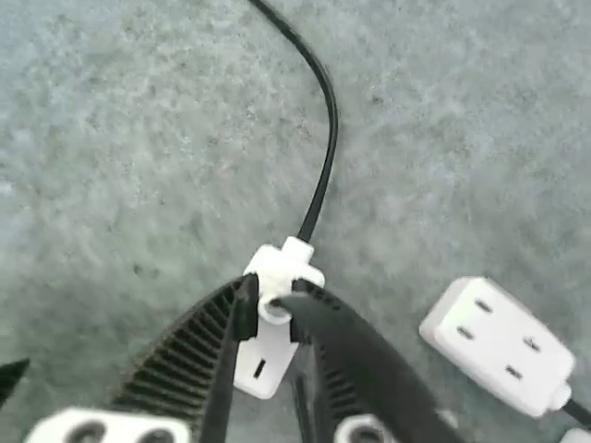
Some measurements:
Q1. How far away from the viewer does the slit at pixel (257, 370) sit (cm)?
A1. 13.6

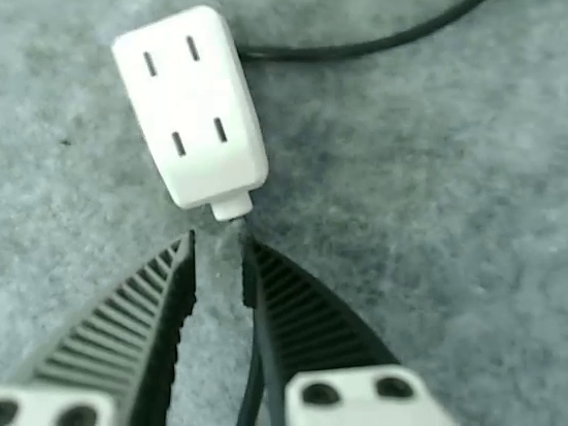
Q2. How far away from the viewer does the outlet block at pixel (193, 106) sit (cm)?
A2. 12.3

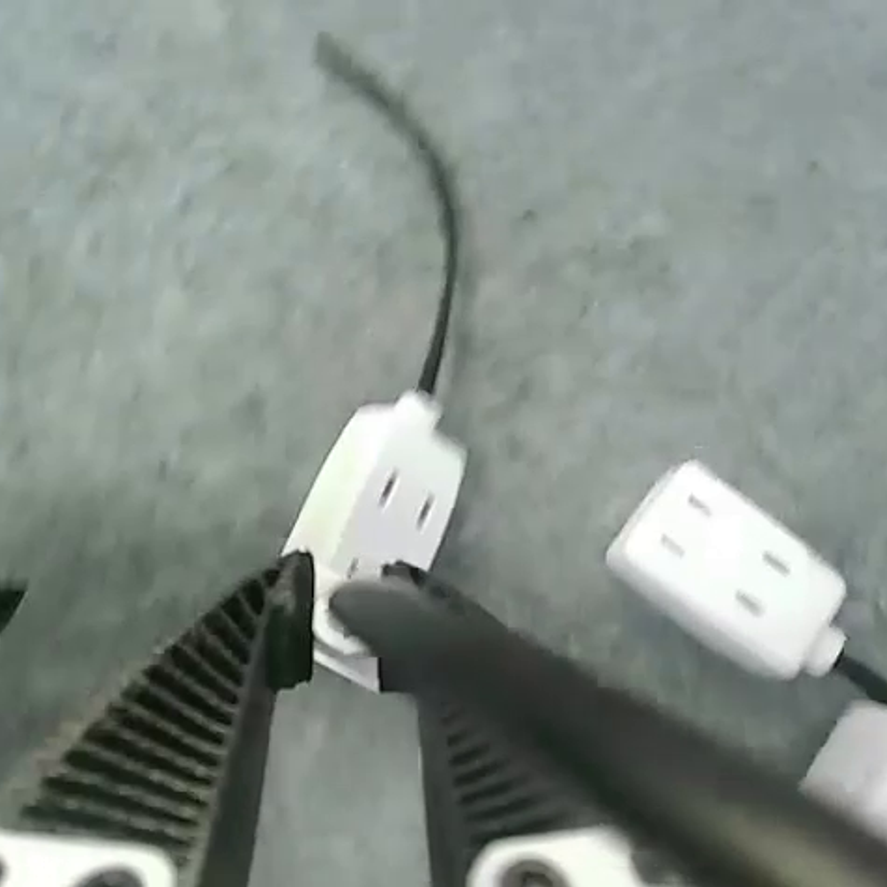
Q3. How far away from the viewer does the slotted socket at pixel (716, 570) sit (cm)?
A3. 19.9

